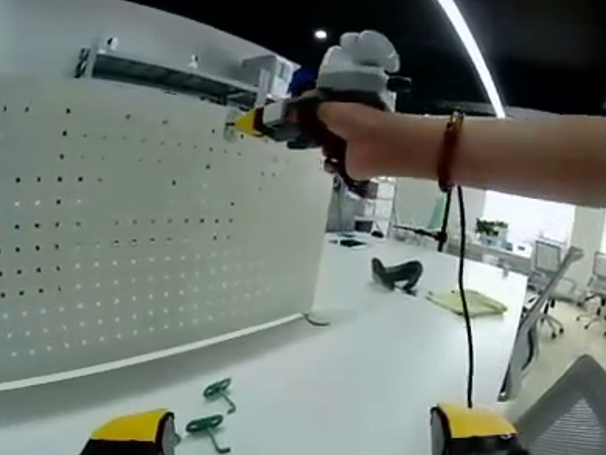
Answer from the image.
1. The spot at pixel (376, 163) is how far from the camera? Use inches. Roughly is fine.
10 in
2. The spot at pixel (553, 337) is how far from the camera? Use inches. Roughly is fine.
101 in
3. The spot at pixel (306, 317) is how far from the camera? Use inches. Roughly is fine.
27 in
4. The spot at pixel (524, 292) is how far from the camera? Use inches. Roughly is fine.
47 in
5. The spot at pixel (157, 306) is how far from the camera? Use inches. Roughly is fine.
17 in
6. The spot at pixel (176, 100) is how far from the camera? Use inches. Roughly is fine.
15 in
